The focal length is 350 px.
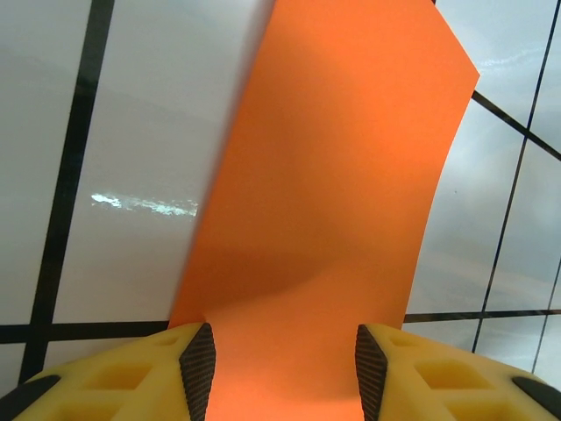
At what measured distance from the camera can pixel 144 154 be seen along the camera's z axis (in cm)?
7.9

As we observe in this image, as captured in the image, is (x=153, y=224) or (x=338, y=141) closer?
(x=153, y=224)

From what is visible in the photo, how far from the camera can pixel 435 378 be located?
7.1 centimetres

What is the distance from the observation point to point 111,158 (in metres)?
0.075

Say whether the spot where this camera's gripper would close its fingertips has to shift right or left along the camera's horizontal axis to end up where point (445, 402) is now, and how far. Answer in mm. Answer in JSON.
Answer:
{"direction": "right", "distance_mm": 26}

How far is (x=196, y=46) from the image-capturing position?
0.267ft

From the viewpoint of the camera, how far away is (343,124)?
108 mm

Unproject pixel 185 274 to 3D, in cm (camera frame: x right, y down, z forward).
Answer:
(-2.4, 1.6, 8.8)

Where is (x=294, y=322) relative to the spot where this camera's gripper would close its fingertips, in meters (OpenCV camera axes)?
(0.003, 0.000, 0.016)

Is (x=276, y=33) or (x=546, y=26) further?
(x=546, y=26)

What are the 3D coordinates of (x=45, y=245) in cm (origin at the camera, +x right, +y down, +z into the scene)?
(-4.8, 0.7, 7.1)

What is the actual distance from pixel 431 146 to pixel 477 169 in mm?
41

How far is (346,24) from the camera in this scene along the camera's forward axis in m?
0.102

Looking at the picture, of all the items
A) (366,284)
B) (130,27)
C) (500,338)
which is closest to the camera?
(130,27)

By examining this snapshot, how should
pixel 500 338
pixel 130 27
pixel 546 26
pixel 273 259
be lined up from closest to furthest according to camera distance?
pixel 130 27, pixel 273 259, pixel 546 26, pixel 500 338

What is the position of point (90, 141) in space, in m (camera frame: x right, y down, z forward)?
(-0.040, -0.015, 0.072)

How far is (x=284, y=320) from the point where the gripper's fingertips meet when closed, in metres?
0.014

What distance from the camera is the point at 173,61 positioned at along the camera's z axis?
7.9 centimetres

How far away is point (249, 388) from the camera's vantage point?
4.09 inches

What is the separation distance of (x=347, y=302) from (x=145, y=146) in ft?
0.274

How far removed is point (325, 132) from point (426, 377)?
69 millimetres

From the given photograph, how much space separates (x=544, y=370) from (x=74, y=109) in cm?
33.7

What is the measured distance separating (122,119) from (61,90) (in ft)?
0.039

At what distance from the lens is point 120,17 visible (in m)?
0.072

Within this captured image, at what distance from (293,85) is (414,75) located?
5.3 centimetres

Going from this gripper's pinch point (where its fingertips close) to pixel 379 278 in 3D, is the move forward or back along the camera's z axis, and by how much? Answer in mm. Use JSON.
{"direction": "forward", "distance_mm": 36}

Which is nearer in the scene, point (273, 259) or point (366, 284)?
point (273, 259)
